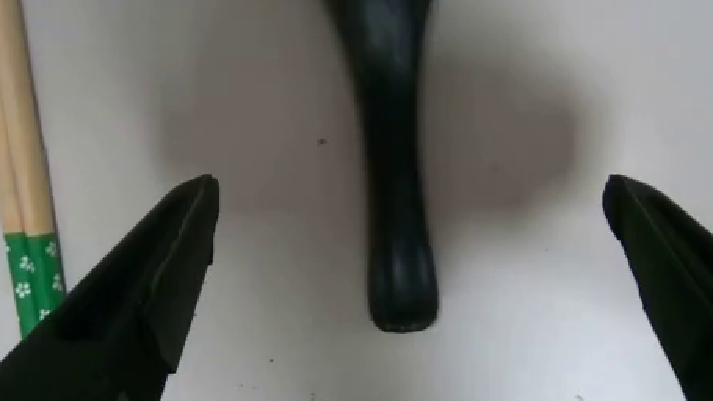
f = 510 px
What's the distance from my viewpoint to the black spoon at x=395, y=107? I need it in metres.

0.153 m.

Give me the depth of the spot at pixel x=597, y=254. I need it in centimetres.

16.6 cm.

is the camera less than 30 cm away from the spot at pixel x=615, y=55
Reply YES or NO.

YES.

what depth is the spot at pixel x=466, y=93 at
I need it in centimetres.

15.7 cm.

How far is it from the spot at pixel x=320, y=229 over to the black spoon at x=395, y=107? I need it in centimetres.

4.7 cm.

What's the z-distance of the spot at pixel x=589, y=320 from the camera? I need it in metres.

0.175 m.

